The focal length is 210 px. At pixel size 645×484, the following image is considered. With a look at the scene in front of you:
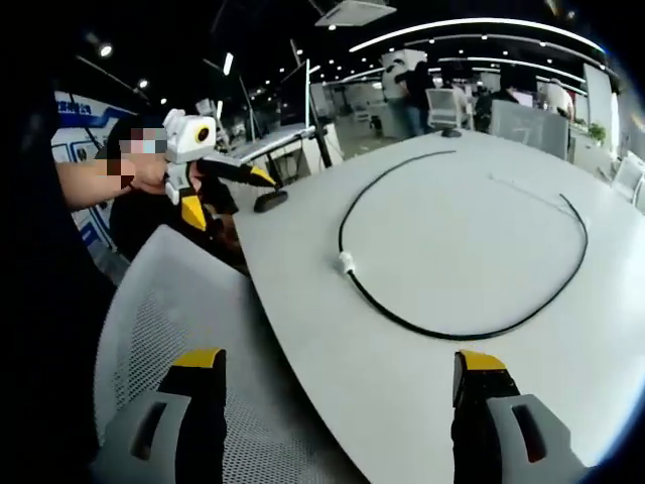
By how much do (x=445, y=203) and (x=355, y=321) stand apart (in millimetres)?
293

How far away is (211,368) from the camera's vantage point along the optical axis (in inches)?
2.86

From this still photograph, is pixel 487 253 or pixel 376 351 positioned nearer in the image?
pixel 376 351

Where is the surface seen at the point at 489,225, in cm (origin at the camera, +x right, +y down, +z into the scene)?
(26.7, -4.3, 29.0)

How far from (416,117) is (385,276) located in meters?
3.242

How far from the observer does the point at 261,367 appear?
0.218 m

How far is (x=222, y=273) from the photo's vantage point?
1.096 feet

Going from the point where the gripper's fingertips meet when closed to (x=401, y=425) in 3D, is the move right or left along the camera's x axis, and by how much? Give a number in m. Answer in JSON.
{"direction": "right", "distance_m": 0.057}

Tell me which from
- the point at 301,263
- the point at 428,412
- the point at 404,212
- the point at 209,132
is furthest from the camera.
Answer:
the point at 404,212

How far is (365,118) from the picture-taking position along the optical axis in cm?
398.1

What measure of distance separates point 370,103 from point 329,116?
1.160 m

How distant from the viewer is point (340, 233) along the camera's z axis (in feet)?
1.158

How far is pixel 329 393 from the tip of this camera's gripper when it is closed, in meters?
0.092

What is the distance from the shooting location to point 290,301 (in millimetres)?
280

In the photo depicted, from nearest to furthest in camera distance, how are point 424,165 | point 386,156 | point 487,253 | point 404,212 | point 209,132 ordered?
1. point 209,132
2. point 487,253
3. point 404,212
4. point 424,165
5. point 386,156

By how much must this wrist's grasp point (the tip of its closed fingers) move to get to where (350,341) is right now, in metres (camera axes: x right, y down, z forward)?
(0.015, 0.036, 0.090)

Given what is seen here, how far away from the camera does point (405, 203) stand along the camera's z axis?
40.1 cm

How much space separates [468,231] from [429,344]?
20.5 cm

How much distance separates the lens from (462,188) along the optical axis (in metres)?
0.401

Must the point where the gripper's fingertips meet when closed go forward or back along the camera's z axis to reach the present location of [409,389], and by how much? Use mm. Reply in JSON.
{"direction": "forward", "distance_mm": 32}

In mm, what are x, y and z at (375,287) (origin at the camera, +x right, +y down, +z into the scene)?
(54, 47, 264)

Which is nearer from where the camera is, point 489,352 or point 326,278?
point 489,352

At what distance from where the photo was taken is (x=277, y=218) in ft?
1.580

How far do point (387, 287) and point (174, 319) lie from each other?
268 mm

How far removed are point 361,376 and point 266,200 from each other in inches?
18.43

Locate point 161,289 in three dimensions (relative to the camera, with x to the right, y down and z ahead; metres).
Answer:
(-0.217, 0.050, 0.205)

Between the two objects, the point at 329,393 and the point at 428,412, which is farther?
the point at 329,393
